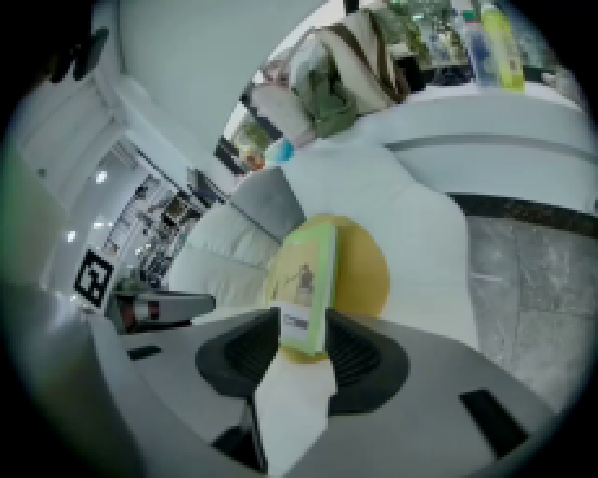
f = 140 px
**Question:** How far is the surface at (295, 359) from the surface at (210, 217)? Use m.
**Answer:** A straight line from the surface at (295, 359) to the surface at (210, 217) would be 0.556 m long.

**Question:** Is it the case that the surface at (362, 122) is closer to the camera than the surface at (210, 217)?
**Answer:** Yes.

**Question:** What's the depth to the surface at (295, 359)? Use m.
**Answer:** Looking through the camera, the surface at (295, 359) is about 0.226 m away.

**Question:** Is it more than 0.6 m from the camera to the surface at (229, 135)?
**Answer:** Yes.

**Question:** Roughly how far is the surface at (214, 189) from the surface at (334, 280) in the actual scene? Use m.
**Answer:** The straight-line distance between the surface at (214, 189) and the surface at (334, 280) is 1.512 m.

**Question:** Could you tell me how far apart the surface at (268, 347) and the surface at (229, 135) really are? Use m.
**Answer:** The distance of the surface at (268, 347) from the surface at (229, 135) is about 1.812 m.

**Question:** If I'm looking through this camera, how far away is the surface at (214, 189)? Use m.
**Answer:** In camera coordinates, the surface at (214, 189) has a depth of 1.274 m.

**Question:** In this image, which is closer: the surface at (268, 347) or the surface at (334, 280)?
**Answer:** The surface at (268, 347) and the surface at (334, 280) differ in depth, and the closer of them is the surface at (268, 347).

